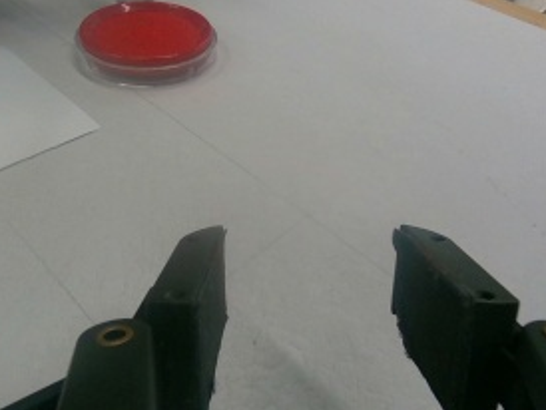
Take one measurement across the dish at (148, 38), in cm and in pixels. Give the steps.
Physical span ≈ 7.6 cm
Edge pixels: (76, 41), (216, 41)
Span in the image = 216 − 76 = 140 px
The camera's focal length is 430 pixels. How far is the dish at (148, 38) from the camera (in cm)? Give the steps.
Depth = focal length × physical span ÷ span in the image = 430 × 7.6 ÷ 140 = 23.3 cm
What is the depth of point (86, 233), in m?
0.17
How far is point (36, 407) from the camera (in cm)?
6.2
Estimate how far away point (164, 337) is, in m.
0.07
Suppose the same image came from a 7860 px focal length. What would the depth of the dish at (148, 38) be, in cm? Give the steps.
Depth = focal length × physical span ÷ span in the image = 7860 × 7.6 ÷ 140 = 426.7 cm
